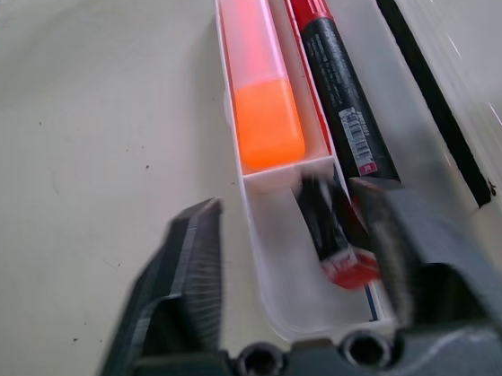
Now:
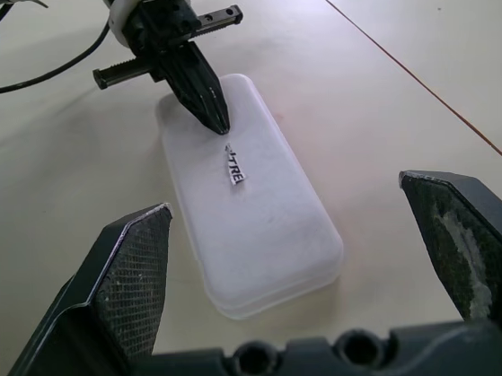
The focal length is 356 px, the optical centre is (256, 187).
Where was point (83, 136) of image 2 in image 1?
[115, 18]
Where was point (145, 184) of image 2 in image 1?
[190, 92]
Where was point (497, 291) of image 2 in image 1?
on the gripper
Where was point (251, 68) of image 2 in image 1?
out of view
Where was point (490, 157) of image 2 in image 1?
out of view
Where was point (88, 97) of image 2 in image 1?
out of view
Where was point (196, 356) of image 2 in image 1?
on the gripper
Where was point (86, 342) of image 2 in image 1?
on the gripper
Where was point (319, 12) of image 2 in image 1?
out of view
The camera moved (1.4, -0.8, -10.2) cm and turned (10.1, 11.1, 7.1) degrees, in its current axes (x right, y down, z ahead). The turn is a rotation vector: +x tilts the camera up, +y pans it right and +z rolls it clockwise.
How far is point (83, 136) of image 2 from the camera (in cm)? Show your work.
Same point in image 1: (115, 18)
Lens distortion: small
Corrected for the turn = (115, 18) rotated by (-10.1, -11.1, -7.1) degrees = (22, 100)
Disparity in x = 22 − 83 = -61 px
Pixels from centre = 22 − 256 = -234 px
Depth = (focal length × move right − pixels from centre × move ahead) / disparity = (356 × 1.4 − (-234) × (-10.2)) / (-61) = (498.4 − 2386.8) / (-61) = -1888.4 / (-61) = 31.0 cm
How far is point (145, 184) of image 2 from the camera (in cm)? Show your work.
Same point in image 1: (190, 92)
Lens distortion: small
Corrected for the turn = (190, 92) rotated by (-10.1, -11.1, -7.1) degrees = (110, 167)
Disparity in x = 110 − 145 = -35 px
Pixels from centre = 110 − 256 = -146 px
Depth = (focal length × move right − pixels from centre × move ahead) / disparity = (356 × 1.4 − (-146) × (-10.2)) / (-35) = (498.4 − 1489.2) / (-35) = -990.8 / (-35) = 28.3 cm
